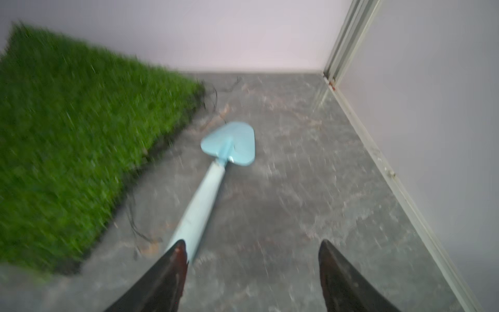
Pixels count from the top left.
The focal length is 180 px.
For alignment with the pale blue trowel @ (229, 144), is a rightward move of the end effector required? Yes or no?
no
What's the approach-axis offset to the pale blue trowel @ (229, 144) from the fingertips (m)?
The pale blue trowel @ (229, 144) is 0.150 metres ahead.
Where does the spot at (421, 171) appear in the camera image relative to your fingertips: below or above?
In the camera image, the spot at (421, 171) is above the fingertips.
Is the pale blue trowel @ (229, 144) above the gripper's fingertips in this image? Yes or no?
Yes.
